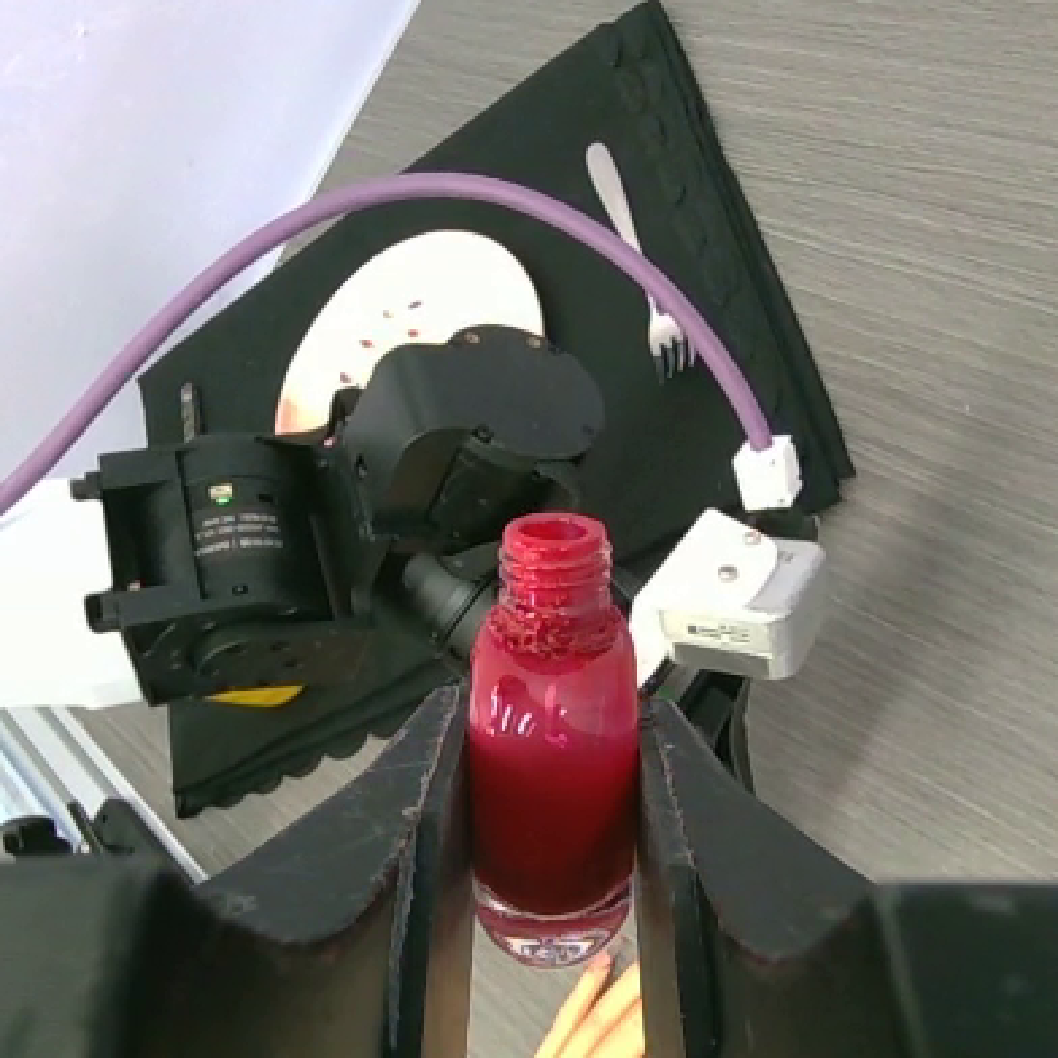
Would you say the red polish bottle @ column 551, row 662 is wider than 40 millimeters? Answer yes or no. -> no
